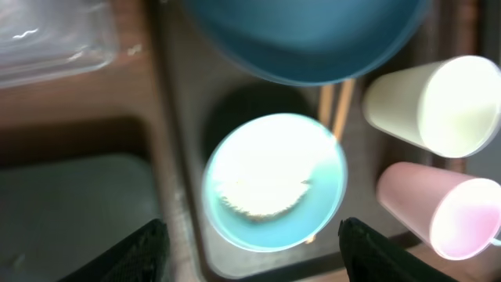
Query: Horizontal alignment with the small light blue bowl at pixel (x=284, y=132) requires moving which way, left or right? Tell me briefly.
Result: Going by the photo, right.
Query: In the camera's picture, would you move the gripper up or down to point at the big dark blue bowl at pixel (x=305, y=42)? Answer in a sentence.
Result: Nudge it up.
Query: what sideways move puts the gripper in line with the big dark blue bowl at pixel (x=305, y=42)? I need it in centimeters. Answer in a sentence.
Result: It's 4.8 cm to the right.
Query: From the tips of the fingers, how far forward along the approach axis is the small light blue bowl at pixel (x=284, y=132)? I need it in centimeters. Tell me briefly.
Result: The small light blue bowl at pixel (x=284, y=132): 14.3 cm.
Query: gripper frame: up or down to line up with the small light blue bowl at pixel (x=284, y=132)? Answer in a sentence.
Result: To aim directly at the small light blue bowl at pixel (x=284, y=132), the end effector must shift, in its own frame, down.
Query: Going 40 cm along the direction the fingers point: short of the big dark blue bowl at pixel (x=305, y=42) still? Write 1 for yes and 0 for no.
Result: 0
